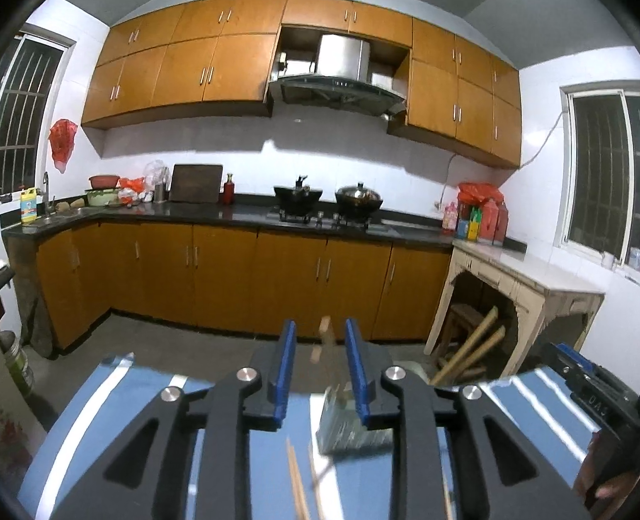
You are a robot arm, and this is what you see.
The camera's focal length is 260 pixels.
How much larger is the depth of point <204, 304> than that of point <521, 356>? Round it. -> 0.7 meters.
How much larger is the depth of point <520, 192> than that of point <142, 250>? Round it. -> 0.3 meters.
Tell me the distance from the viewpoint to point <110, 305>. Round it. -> 1.4 meters.
